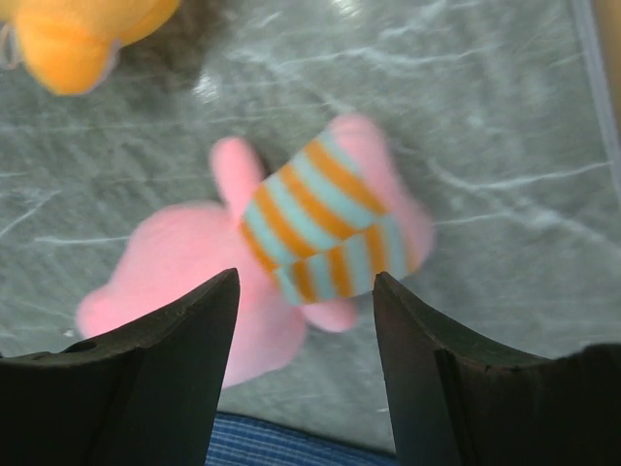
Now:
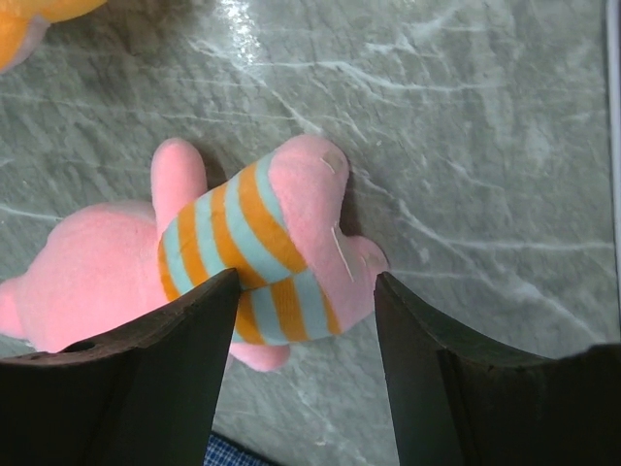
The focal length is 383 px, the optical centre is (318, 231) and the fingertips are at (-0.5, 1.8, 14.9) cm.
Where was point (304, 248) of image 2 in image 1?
[383, 195]
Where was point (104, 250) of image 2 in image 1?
[192, 241]
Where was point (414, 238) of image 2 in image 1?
[446, 189]
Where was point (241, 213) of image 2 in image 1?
[322, 177]
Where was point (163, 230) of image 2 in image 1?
[242, 213]
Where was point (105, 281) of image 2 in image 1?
[200, 266]
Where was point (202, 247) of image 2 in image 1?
[288, 215]
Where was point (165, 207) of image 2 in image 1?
[237, 193]
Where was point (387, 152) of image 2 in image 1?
[412, 119]
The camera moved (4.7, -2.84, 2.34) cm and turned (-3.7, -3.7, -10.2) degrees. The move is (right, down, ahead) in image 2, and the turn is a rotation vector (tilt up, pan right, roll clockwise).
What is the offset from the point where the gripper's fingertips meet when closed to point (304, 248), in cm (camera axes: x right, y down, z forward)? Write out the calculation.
Match in image 1: (383, 195)
Lens distortion: small
Without the rotation = (383, 195) rotated by (3.7, 3.7, 10.2) degrees = (417, 184)
Disparity in x = 417 - 304 = 113 px
Pixels from centre = 417 - 318 = 99 px
Depth = (focal length * move right - pixels from centre * move ahead) / disparity = (383 * 4.7 - 99 * 2.34) / 113 = (1800.1 - 231.66) / 113 = 1568.44 / 113 = 13.9 cm
Right of the camera = (x - centre x) * depth / focal length = (304 - 318) * 13.9 / 383 = -0.5 cm
Down from the camera = (y - centre y) * depth / focal length = (248 - 231) * 13.9 / 383 = 0.6 cm
Offset = (right, down, depth) - fingertips = (-0.5, 0.6, 13.9) - (-0.5, 1.8, 14.9) = (0.0, -1.2, -1.0) cm
Between the fingers? maybe
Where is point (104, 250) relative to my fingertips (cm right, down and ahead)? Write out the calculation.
Match in image 1: (192, 241)
Lens distortion: small
Without the rotation = (192, 241) rotated by (3.7, 3.7, 10.2) degrees = (221, 196)
Disparity in x = 221 - 104 = 117 px
Pixels from centre = 221 - 318 = -97 px
Depth = (focal length * move right - pixels from centre * move ahead) / disparity = (383 * 4.7 - (-97) * 2.34) / 117 = (1800.1 - (-226.98)) / 117 = 2027.08 / 117 = 17.3 cm
Right of the camera = (x - centre x) * depth / focal length = (104 - 318) * 17.3 / 383 = -9.7 cm
Down from the camera = (y - centre y) * depth / focal length = (250 - 231) * 17.3 / 383 = 0.9 cm
Offset = (right, down, depth) - fingertips = (-9.7, 0.9, 17.3) - (-0.5, 1.8, 14.9) = (-9.2, -0.9, 2.4) cm
Between the fingers? no
